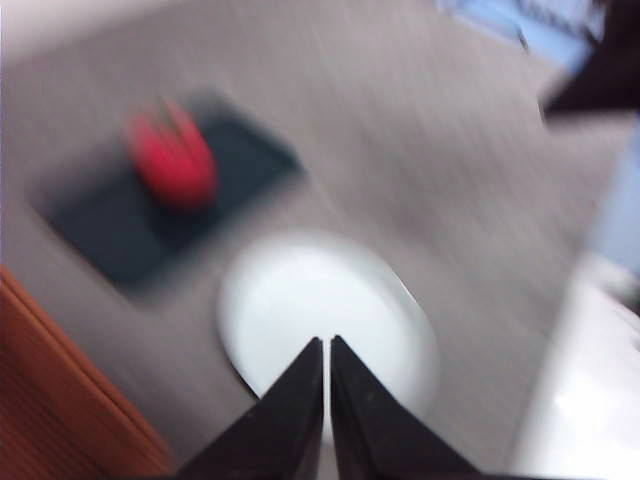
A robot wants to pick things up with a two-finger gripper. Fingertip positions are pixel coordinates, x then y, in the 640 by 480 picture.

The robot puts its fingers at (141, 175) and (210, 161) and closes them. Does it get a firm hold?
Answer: Yes

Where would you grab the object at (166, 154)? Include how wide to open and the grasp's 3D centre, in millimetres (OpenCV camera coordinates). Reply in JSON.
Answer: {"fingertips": [[142, 177], [206, 154]], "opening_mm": 80, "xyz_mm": [-175, -87, 526]}

